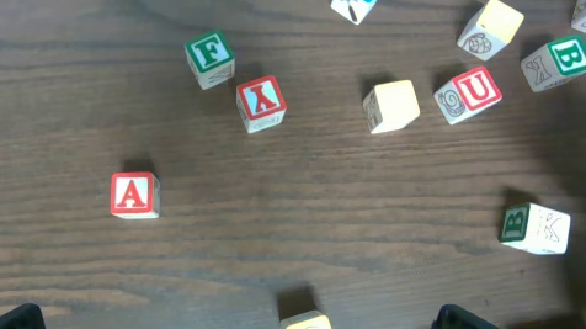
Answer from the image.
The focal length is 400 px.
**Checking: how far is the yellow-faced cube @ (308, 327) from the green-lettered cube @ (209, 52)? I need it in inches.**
around 8.5 in

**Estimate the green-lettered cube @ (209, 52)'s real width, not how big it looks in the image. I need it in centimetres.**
around 3.4 cm

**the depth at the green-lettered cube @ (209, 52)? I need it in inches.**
around 12.3 in

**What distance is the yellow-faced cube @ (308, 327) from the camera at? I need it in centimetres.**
around 27.2 cm

